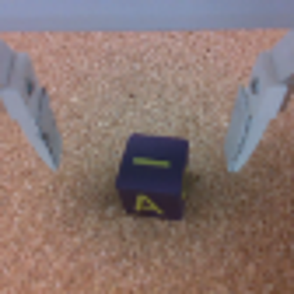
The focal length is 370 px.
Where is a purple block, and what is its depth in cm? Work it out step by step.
Pixel: (152, 180)
Edge pixels: (148, 214), (154, 137)
Size in the image = sqrt((154 - 148)^2 + (214 - 137)^2) = 77 px
Real size: about 4.3 cm
Distance = focal length * real size / size in the image = 370 * 4.3 / 77 = 20.7 cm
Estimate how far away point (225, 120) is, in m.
0.246
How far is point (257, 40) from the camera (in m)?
0.283
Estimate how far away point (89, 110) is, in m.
0.266
